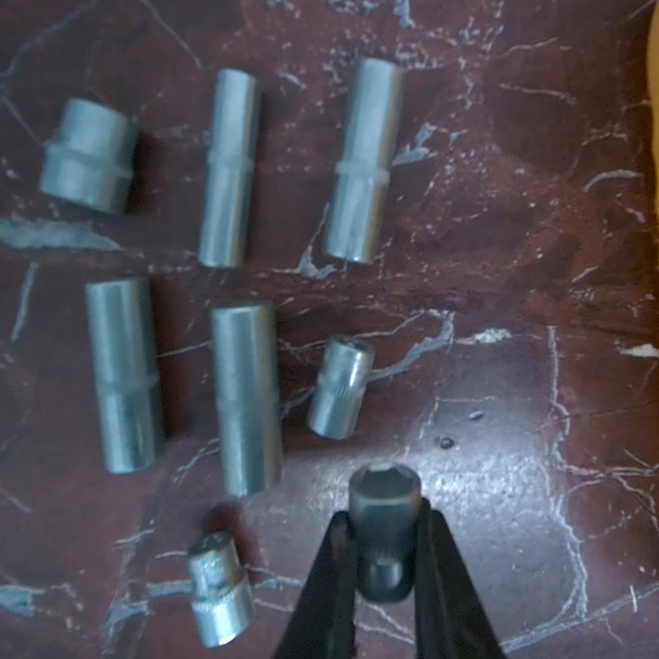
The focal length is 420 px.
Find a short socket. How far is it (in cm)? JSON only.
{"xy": [88, 153], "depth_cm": 10.1}
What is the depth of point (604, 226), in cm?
12.8
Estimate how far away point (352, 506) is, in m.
0.087
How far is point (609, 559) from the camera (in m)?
0.140
